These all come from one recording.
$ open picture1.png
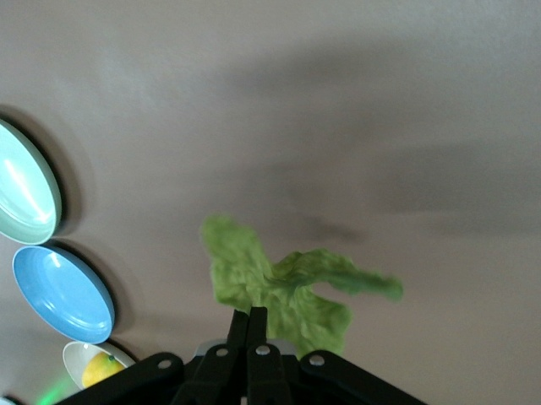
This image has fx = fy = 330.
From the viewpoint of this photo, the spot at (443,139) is 26 cm away.
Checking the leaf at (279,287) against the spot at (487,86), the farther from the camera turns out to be the spot at (487,86).
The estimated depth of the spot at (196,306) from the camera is 46 cm.
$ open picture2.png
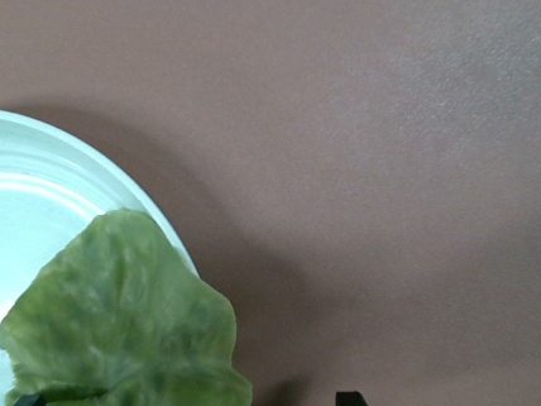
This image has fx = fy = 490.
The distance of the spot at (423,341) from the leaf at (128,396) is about 11 cm.
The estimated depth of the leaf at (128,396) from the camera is 15 cm.
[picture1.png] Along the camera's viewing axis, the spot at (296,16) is 26 cm out.
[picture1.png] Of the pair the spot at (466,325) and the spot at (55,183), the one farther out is the spot at (55,183).
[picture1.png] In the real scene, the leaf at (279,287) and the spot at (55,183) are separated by 39 cm, point to point.
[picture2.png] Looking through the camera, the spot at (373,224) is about 18 cm away.
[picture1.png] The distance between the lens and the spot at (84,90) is 36 cm.
